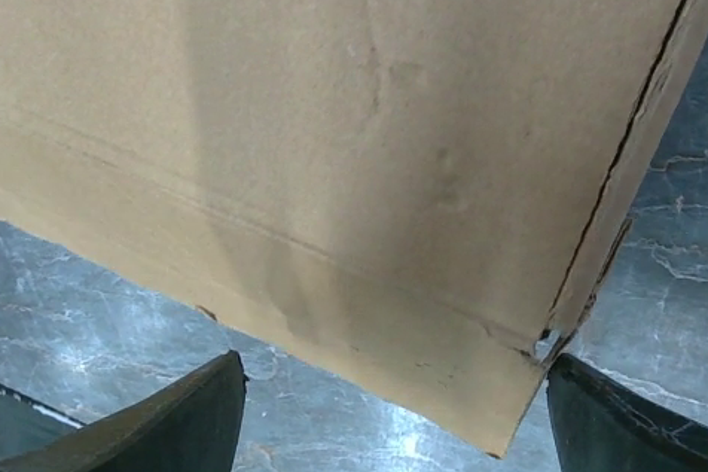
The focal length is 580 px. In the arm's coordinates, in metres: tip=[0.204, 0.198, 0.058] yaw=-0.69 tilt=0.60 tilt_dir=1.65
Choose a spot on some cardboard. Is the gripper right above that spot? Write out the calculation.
Cardboard: at (368, 152)
Spot straight below the gripper: (392, 369)
Gap right in the image ≈ 0.002 m
Gap up in the image ≈ 0.059 m
Image right, in the arm's axes = (cos(yaw), sin(yaw)) = (cos(-0.69), sin(-0.69)) = (0.771, -0.637)
Image up, in the arm's axes = (-sin(yaw), cos(yaw)) = (0.637, 0.771)
Move = gap right * image right + gap up * image up = 0.002 * (0.771, -0.637) + 0.059 * (0.637, 0.771) = (0.039, 0.044) m
Target = tip + move = (0.204, 0.198) + (0.039, 0.044) = (0.243, 0.242) m
Length of the move = sqrt(0.039^2 + 0.044^2) = 0.059 m
Lined up (within 0.02 m)? 0.059 >= 0.02, so no
